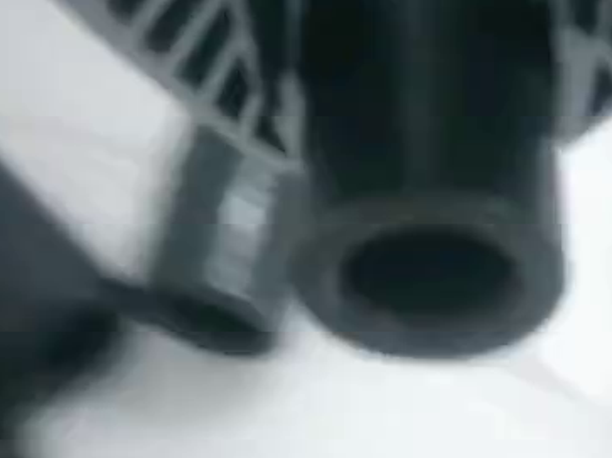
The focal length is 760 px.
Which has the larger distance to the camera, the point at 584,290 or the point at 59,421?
The point at 59,421.
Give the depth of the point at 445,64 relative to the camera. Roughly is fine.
Approx. 10 centimeters.
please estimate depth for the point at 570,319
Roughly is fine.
Approx. 18 centimeters.
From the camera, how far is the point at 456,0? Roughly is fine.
Approx. 10 centimeters.
